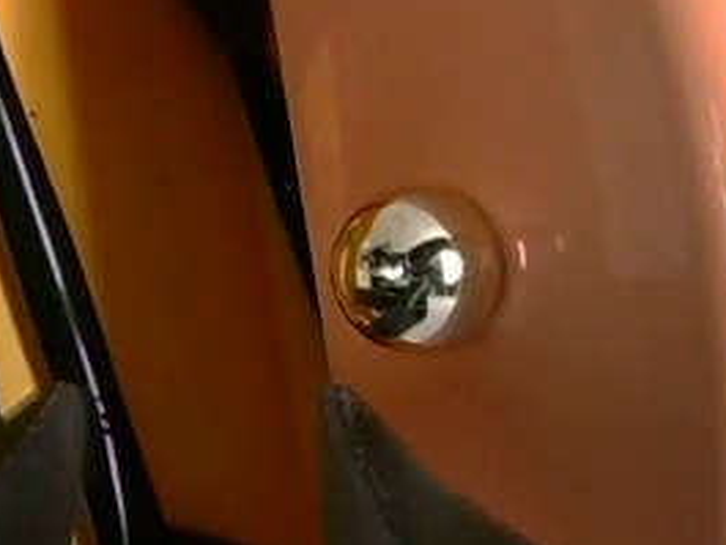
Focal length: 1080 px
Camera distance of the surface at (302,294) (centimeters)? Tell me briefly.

In this image, the depth of the surface at (302,294) is roughly 26.5 centimeters.

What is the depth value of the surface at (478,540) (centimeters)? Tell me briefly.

The camera sees the surface at (478,540) at a depth of 9.3 centimeters.

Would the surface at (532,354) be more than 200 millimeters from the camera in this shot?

No.

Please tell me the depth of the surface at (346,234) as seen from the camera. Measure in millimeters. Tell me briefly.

In camera coordinates, the surface at (346,234) has a depth of 147 millimeters.

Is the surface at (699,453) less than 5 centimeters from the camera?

No.

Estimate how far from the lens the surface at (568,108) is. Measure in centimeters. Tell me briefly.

The z-distance from the camera to the surface at (568,108) is 13.5 centimeters.

